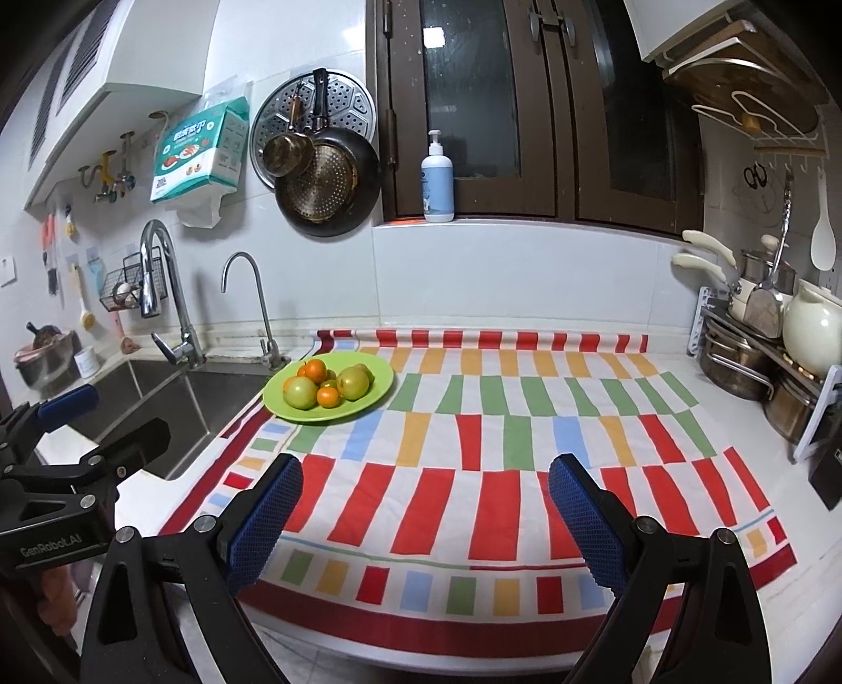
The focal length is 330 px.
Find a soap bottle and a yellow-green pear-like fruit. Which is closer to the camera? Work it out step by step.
Soap bottle: at (437, 179), depth: about 54.0 cm
Yellow-green pear-like fruit: at (353, 383), depth: about 47.0 cm
Comparison: 47.0 < 54.0
Closer to the camera: yellow-green pear-like fruit
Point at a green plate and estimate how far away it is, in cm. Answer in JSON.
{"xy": [377, 392], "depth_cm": 48.4}
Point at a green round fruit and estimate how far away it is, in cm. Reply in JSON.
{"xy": [300, 393], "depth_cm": 45.4}
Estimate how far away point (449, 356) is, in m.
0.627
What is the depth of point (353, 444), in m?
0.400
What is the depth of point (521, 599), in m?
0.206
